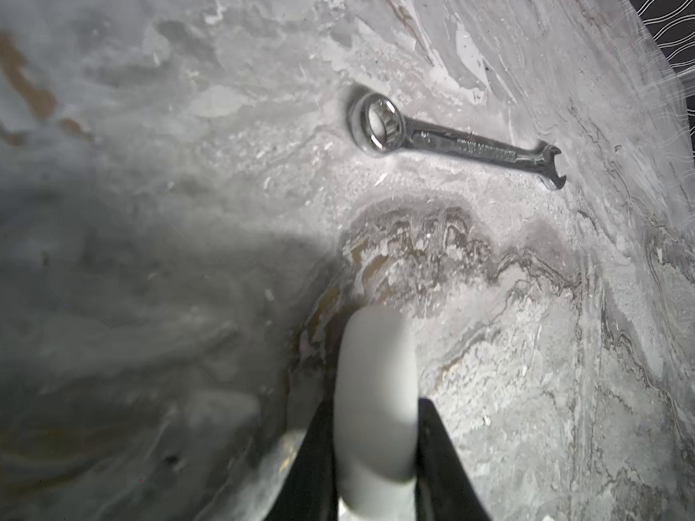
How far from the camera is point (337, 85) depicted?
0.120 metres

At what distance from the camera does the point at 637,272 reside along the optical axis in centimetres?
29.1

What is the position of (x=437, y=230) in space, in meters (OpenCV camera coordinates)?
(0.042, -0.013, 0.145)

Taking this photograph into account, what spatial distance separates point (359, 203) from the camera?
12.3 centimetres

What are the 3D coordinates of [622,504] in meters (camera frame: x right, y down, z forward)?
(0.207, 0.171, 0.234)

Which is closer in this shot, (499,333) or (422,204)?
(422,204)

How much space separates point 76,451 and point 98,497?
0.036 ft

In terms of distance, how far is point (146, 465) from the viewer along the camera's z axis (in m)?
0.087

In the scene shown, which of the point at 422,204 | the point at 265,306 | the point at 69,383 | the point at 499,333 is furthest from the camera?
the point at 499,333

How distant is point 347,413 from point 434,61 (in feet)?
0.496

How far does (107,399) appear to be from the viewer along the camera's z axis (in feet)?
0.274

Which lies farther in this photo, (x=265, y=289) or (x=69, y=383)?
(x=265, y=289)

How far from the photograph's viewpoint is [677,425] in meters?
0.322

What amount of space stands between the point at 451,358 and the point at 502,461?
0.062 metres

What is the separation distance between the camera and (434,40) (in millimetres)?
151

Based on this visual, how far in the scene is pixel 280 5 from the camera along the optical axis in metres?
0.109

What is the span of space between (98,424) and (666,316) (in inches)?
19.29
